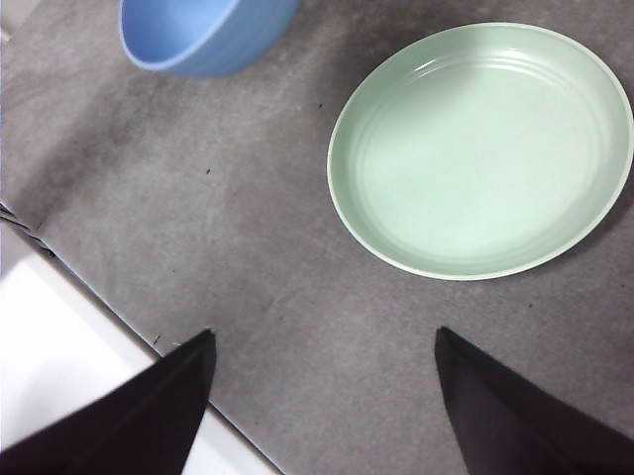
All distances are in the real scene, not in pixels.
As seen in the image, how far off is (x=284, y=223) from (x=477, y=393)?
288mm

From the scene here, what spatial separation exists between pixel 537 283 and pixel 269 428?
205 millimetres

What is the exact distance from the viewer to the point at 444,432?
0.274m

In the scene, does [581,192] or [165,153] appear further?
[165,153]

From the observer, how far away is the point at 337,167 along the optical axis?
13.58 inches

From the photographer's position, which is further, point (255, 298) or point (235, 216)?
point (235, 216)

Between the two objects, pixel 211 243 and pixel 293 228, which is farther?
pixel 211 243

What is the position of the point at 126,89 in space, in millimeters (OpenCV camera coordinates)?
(-227, -168, 513)

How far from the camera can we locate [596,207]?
0.270 m

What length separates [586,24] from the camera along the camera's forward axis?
1.100 ft

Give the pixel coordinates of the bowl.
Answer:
(203, 35)

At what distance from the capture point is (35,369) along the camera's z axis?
406 mm

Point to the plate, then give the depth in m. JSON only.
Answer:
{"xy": [484, 148], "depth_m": 0.329}

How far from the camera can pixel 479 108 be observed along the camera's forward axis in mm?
342

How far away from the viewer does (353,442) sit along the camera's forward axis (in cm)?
29.1

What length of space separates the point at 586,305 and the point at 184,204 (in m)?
0.332

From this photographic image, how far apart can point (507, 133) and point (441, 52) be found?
9.0 centimetres

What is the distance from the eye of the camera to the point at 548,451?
0.071 metres

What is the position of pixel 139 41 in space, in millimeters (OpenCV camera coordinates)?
(-128, -134, 309)
